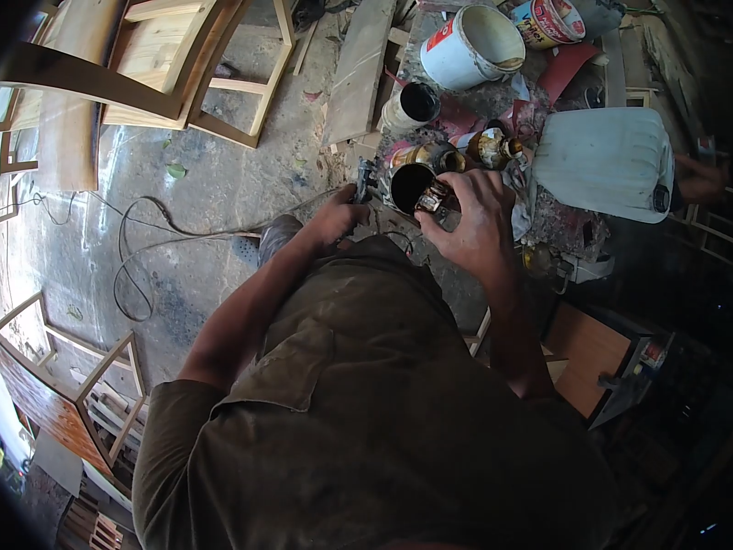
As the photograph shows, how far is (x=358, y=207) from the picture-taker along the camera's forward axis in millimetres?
425

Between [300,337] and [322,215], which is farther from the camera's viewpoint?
[322,215]

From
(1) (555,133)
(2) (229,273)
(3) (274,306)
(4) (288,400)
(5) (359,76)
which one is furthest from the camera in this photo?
(2) (229,273)

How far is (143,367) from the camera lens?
1294mm

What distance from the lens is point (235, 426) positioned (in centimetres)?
17.5

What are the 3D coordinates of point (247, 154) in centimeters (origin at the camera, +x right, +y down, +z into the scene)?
(-54.8, -54.2, 111.7)

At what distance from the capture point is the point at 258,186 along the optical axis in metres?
1.158

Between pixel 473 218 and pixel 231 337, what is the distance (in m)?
0.342

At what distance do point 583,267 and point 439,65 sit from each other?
1.503 m

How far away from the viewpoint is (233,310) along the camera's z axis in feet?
1.161

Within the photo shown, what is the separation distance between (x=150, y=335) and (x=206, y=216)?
32.14 inches

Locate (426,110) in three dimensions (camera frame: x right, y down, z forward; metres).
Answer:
(0.121, -0.345, 0.506)

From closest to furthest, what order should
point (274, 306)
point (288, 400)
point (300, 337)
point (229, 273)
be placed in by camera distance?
1. point (288, 400)
2. point (300, 337)
3. point (274, 306)
4. point (229, 273)

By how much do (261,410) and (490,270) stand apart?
0.929ft

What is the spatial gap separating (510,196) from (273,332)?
1.213 ft

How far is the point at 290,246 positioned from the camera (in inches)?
15.43

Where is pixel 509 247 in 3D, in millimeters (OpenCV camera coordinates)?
(175, -33, 313)

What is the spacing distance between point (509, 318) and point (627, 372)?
195.4cm

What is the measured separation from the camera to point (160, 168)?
1.059 meters

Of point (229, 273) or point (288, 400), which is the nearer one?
point (288, 400)

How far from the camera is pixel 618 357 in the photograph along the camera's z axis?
1.292 metres

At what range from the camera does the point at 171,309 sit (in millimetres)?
1261

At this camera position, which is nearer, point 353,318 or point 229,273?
point 353,318
